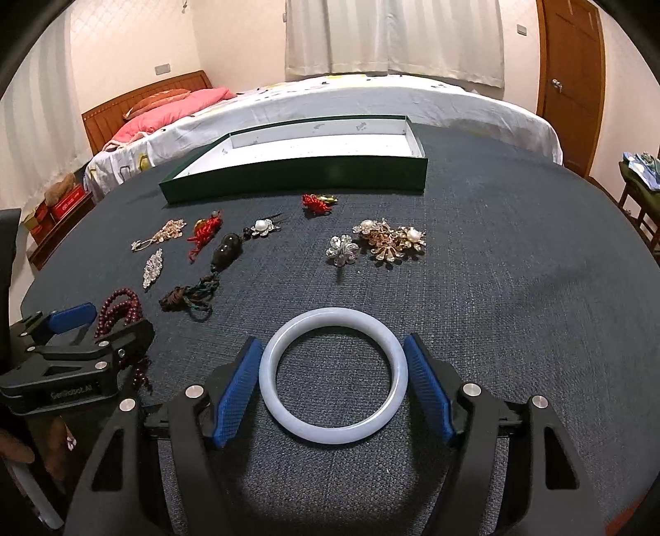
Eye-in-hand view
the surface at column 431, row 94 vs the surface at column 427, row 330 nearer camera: surface at column 427, row 330
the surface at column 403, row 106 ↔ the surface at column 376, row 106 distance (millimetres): 65
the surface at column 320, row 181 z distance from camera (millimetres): 246
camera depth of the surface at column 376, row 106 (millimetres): 501
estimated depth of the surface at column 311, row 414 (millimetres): 104
